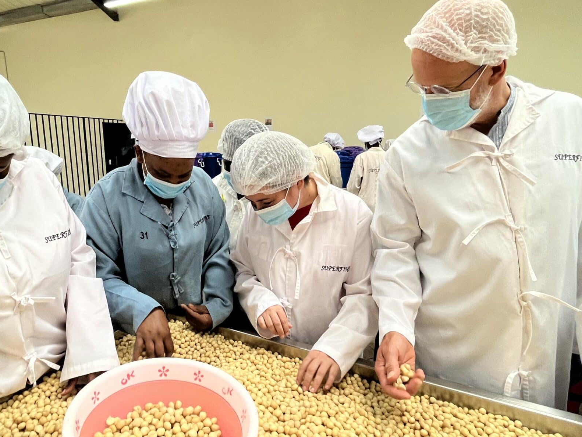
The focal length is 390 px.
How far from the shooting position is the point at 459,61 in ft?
3.69

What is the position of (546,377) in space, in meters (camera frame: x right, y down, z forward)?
(0.74, 0.47, 1.19)

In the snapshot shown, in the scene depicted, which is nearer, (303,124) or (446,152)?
(446,152)

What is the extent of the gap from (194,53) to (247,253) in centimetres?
757

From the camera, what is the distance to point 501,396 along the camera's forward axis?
109cm

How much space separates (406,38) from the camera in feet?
3.91

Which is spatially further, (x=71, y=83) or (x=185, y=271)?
(x=71, y=83)

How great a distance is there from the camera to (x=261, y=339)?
134 cm

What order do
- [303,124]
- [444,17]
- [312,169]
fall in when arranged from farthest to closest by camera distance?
[303,124] > [312,169] > [444,17]

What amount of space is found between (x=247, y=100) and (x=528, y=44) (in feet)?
15.2

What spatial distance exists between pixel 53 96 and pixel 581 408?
38.8 feet

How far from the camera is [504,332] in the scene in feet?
3.92

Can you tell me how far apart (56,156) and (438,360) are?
147 cm

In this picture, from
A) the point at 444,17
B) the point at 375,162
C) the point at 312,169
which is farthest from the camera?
the point at 375,162

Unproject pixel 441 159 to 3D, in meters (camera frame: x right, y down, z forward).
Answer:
(0.45, -0.18, 1.21)

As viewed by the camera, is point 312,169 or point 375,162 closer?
point 312,169

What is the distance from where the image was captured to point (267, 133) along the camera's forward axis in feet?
4.75

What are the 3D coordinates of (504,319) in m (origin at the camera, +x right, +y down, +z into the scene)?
(0.62, 0.30, 1.19)

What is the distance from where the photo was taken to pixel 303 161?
138 cm

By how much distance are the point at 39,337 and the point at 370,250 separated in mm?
1091

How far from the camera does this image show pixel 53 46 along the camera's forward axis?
9.47 meters

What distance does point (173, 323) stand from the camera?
1.45m

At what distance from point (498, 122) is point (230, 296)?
1.08m
